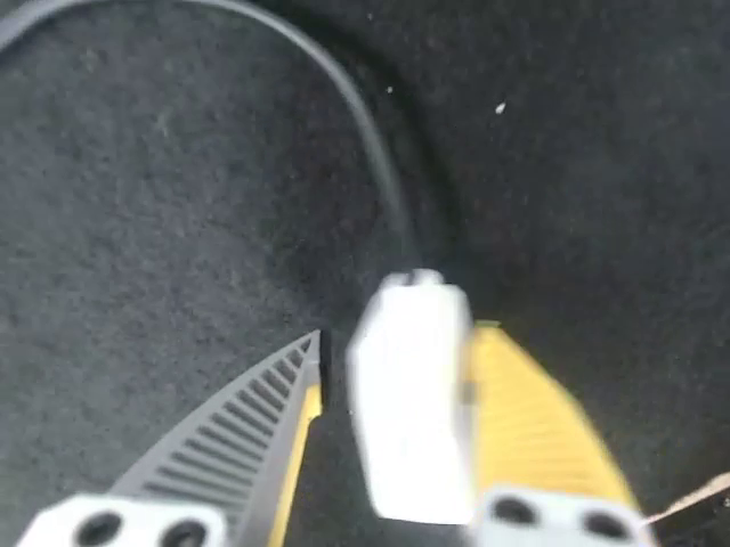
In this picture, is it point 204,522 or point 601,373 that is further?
point 601,373

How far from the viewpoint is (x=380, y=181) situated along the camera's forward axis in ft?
0.38

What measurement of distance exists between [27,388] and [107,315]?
0.03 meters

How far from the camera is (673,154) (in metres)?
0.11

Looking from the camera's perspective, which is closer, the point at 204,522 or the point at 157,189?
the point at 204,522

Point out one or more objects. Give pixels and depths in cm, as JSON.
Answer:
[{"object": "white plug", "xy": [411, 399], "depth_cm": 11.0}]

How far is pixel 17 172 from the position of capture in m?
0.12

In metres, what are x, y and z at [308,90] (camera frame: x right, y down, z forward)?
(-0.009, -0.037, 0.108)

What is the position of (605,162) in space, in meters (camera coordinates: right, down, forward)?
(0.055, -0.023, 0.114)

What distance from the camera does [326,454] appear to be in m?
0.15

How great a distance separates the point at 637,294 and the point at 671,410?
0.133 ft

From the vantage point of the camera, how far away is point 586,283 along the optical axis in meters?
0.13

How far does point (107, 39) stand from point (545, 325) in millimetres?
118

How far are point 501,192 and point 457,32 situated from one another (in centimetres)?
3.5

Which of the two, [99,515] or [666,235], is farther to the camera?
[666,235]

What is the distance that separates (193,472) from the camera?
0.273ft

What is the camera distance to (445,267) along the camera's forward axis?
12.5 centimetres

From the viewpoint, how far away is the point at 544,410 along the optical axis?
0.318 ft
